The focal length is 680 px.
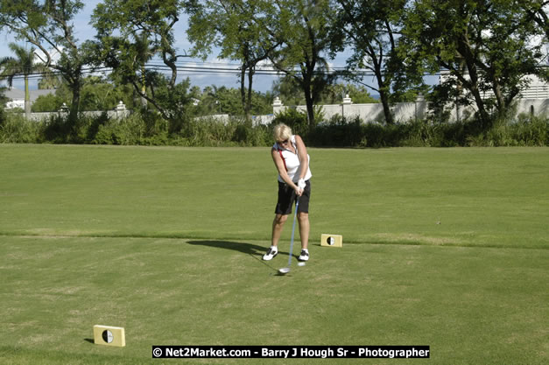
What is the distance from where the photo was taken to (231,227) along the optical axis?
1253 centimetres

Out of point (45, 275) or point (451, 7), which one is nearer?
point (45, 275)

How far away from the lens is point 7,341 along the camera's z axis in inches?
238

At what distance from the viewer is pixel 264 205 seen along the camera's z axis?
16.6 m

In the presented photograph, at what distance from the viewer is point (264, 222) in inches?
521

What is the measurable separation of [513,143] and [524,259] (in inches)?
960

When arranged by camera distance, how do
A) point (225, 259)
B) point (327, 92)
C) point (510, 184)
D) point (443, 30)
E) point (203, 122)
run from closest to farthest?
1. point (225, 259)
2. point (510, 184)
3. point (443, 30)
4. point (203, 122)
5. point (327, 92)

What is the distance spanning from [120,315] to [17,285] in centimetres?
201

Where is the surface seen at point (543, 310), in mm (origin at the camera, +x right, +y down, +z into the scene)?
(2561, 1218, 6465)

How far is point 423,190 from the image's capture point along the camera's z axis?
19.7m

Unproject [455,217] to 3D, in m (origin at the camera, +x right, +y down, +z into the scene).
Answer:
(3.54, 0.68, 13.24)

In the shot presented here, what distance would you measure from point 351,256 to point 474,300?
8.10ft

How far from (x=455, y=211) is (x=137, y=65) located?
3683 cm

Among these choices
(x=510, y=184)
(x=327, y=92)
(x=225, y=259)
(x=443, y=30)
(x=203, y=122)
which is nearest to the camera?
(x=225, y=259)

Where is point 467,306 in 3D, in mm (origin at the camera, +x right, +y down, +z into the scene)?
(1873, 1209, 6598)

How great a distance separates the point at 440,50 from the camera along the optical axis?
32.2 meters

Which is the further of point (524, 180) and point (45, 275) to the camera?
point (524, 180)

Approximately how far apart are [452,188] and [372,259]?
11700 millimetres

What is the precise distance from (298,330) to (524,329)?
1.97 m

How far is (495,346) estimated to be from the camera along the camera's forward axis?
5523 mm

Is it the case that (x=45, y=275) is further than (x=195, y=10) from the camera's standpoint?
No

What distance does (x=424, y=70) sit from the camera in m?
32.5

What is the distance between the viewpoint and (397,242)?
1013cm
